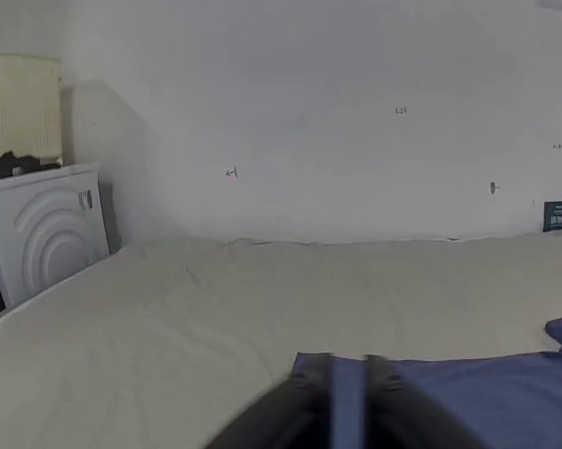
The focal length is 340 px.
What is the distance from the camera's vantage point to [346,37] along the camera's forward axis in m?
1.08

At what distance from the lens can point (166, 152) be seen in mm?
1375

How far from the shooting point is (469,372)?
16.98 inches

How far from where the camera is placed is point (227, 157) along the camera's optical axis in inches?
51.38

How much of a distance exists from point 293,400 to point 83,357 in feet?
2.15

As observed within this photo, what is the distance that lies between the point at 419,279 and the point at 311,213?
553mm

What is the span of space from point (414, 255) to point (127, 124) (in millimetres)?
1282

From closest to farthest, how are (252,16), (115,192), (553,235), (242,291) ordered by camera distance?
(242,291)
(553,235)
(252,16)
(115,192)

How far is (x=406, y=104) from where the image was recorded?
1.08 m

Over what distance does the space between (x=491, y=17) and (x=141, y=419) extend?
1.48m

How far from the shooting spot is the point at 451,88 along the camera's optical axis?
1025 mm

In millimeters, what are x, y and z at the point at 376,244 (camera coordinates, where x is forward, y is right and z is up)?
(1102, 316, -70)

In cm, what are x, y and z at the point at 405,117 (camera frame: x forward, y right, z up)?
(109.4, 42.4, 37.5)

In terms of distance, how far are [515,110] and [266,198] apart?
98.4 centimetres

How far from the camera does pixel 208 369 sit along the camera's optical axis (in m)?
0.53

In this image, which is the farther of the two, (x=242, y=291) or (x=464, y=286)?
(x=242, y=291)

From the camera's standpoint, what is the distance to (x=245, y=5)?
45.10 inches

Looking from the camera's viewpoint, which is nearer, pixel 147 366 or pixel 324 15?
pixel 147 366

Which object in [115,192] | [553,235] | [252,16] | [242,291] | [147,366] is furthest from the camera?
[115,192]

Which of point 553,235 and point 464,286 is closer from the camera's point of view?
point 464,286

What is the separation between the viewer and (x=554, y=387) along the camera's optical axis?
0.34 meters

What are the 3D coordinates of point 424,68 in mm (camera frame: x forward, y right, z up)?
(1034, 483, 547)

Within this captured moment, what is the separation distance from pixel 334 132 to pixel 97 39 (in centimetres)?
123.2
